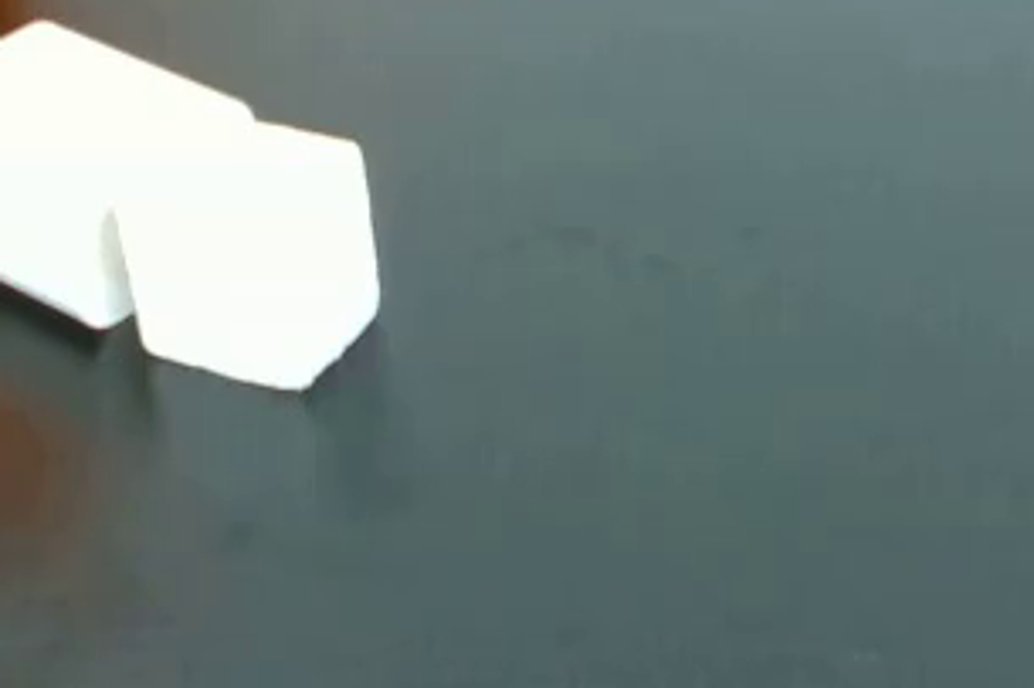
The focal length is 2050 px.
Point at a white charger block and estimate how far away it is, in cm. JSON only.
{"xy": [252, 255], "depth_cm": 33.3}
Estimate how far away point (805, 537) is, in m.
0.319
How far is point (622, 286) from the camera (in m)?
0.370
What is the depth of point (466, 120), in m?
0.414
